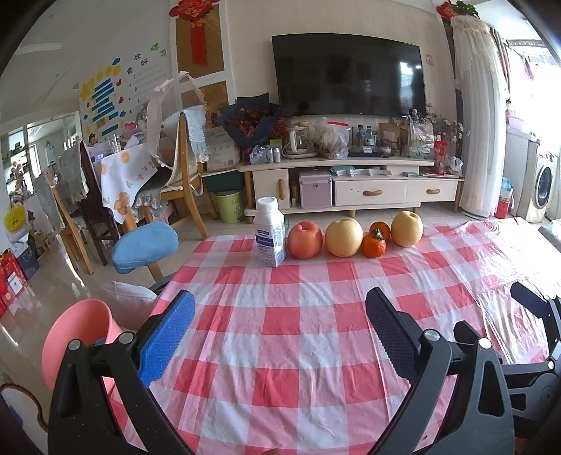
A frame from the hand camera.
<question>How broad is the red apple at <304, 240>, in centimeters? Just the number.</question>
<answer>7.2</answer>
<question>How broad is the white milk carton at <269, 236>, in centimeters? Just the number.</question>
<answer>5.7</answer>
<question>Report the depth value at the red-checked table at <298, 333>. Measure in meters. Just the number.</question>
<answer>0.289</answer>
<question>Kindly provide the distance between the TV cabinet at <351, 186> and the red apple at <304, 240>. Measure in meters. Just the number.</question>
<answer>1.118</answer>
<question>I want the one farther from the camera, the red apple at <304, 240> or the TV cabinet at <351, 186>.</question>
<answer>TV cabinet</answer>
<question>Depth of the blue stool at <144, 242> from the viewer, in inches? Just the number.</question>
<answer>24.8</answer>
